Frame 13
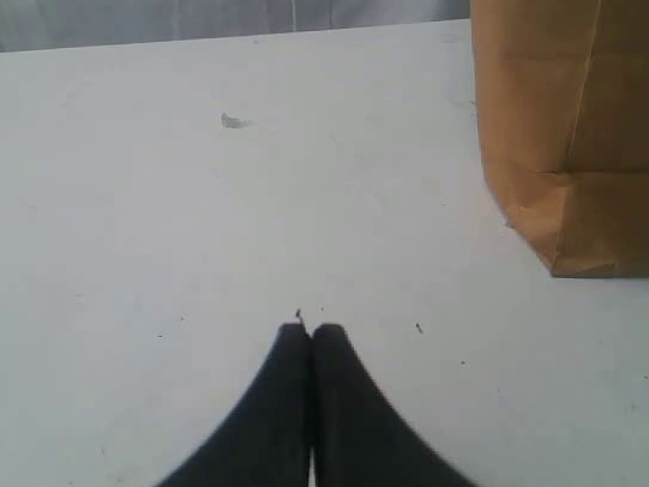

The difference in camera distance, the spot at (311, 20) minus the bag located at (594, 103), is 0.471 metres.
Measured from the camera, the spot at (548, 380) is 0.303 metres away.
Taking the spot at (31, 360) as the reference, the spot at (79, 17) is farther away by 0.431 metres.
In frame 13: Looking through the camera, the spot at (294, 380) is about 0.093 metres away.
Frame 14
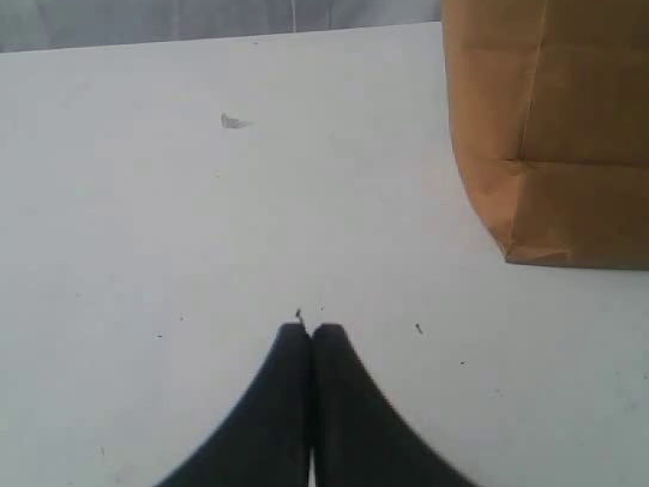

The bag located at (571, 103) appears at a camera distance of 0.345 metres.
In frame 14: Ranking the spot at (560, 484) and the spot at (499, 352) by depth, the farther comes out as the spot at (499, 352).
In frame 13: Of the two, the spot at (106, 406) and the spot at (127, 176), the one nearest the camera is the spot at (106, 406).
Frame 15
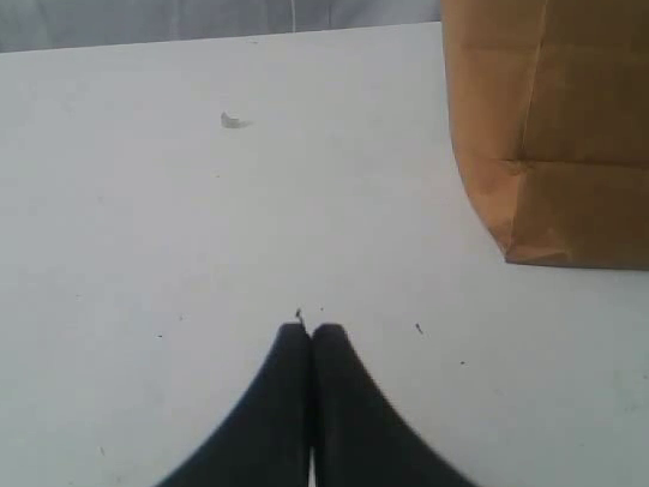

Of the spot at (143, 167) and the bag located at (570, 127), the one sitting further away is the spot at (143, 167).
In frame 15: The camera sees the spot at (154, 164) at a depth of 0.493 metres.
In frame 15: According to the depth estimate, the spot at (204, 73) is 0.626 metres from the camera.
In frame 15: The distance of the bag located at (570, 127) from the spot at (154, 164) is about 0.321 metres.
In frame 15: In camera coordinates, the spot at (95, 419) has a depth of 0.299 metres.
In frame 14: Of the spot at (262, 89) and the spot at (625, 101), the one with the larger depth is the spot at (262, 89).
